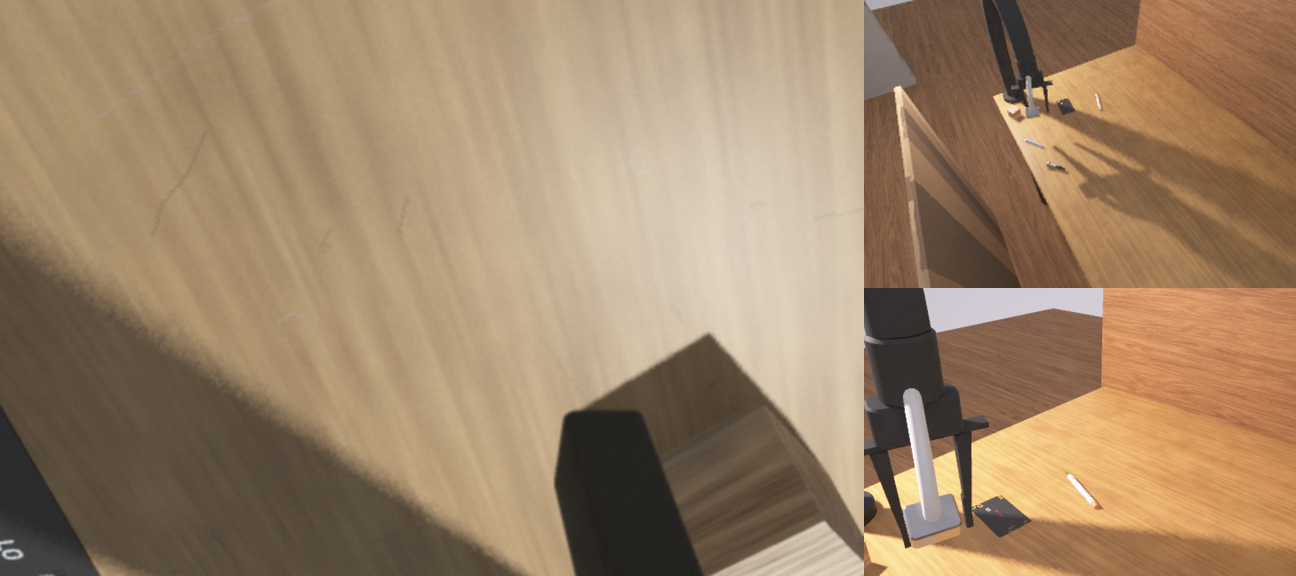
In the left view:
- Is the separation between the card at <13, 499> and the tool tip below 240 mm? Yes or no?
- Yes
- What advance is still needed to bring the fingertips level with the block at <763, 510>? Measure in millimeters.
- 71 mm
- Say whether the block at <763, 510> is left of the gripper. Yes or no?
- No
